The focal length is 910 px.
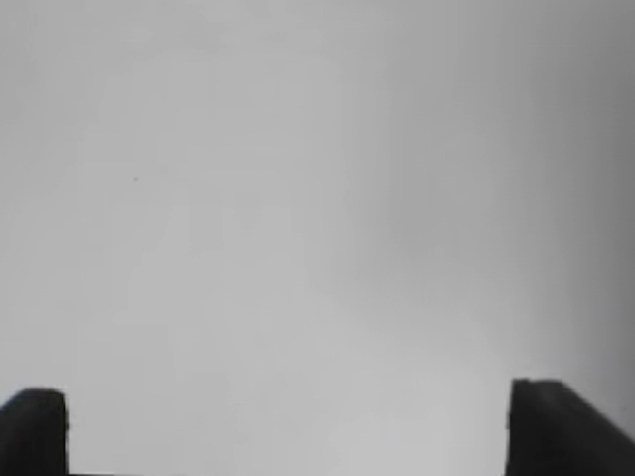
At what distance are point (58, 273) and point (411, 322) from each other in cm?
14.8

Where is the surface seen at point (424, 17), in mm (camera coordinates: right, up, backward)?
(41, 84, -354)

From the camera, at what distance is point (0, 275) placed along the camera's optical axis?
38.4 centimetres

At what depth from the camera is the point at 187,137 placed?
1.214ft

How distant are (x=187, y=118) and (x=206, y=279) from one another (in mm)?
65

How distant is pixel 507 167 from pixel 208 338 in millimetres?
134

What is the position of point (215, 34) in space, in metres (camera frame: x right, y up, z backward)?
(-0.041, 0.082, -0.370)

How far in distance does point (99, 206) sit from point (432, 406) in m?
0.157

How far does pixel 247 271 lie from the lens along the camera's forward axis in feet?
1.191

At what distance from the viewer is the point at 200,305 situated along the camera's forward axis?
0.366 meters

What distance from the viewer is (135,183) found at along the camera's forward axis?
14.71 inches

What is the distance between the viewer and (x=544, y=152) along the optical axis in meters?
0.343

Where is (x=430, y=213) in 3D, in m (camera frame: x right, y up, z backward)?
(0.043, 0.009, -0.350)

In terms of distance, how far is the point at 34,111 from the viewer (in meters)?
0.384

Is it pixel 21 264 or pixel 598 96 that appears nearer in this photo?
pixel 598 96

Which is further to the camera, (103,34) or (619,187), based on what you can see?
(103,34)

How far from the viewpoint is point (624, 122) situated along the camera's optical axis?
1.109 ft

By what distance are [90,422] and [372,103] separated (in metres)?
0.173

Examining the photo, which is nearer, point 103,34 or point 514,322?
point 514,322

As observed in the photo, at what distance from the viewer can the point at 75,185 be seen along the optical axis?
1.244ft

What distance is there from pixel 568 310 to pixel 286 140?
4.93 inches
